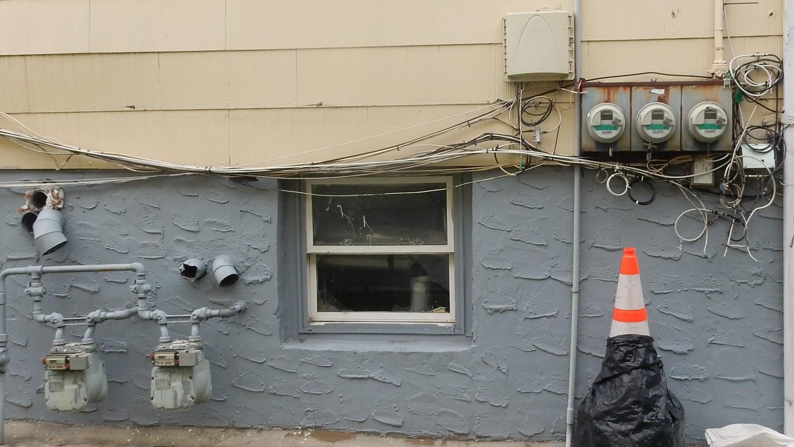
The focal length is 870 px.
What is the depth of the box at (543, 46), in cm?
411.2
